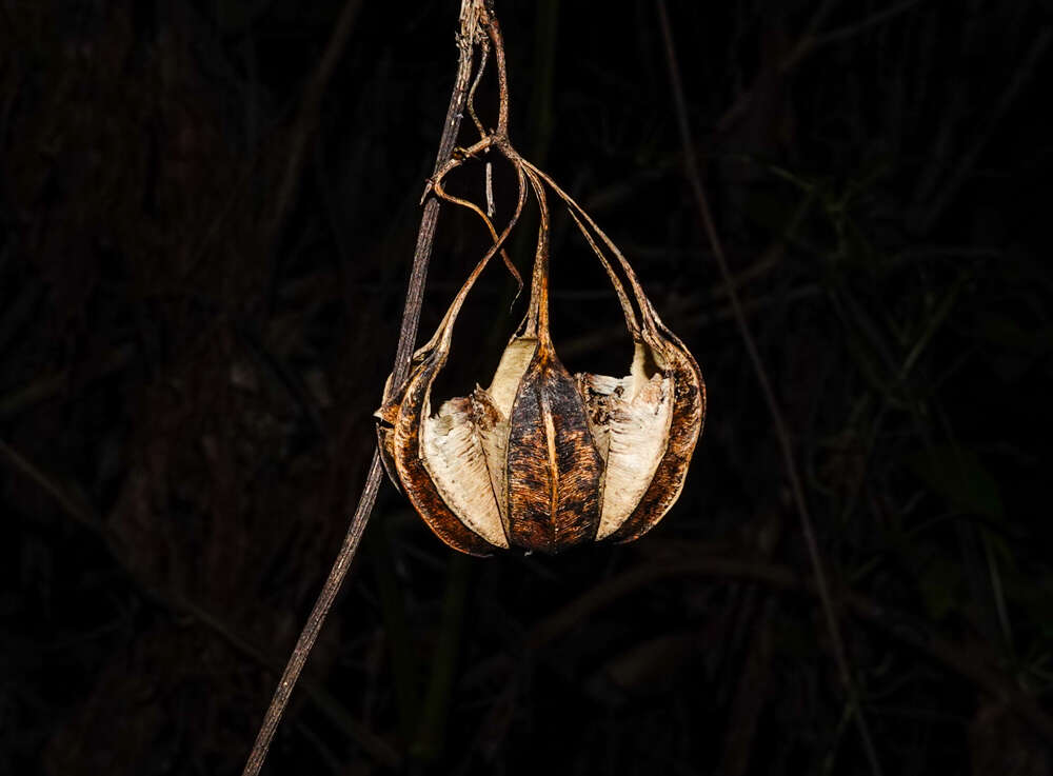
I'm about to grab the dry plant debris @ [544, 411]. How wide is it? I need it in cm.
Around 4.4 cm across.
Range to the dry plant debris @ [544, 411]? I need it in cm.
Its depth is about 21.0 cm.
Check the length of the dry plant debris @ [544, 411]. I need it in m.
around 0.072 m
